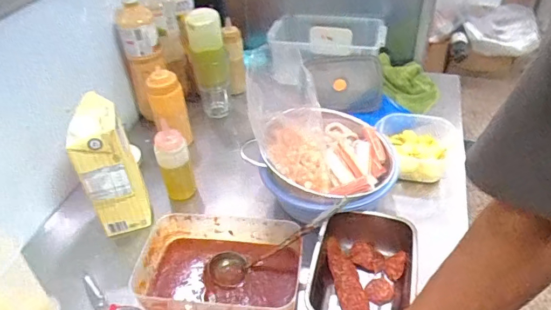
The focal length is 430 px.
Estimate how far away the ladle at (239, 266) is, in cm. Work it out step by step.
Endpoints: (207, 265), (347, 202)
Real span: about 21.7 cm
Span in pixels = sqrt((347 - 207)^2 + (265 - 202)^2) = 154 px
Distance from the camera = focal length * real span / span in pixels = 430 * 21.7 / 154 = 60.6 cm
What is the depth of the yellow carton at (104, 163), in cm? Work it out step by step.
Endpoints: (83, 94), (137, 230)
Real span: about 23.1 cm
Span in pixels = sqrt((137 - 83)^2 + (230 - 94)^2) = 146 px
Distance from the camera = focal length * real span / span in pixels = 430 * 23.1 / 146 = 68.0 cm
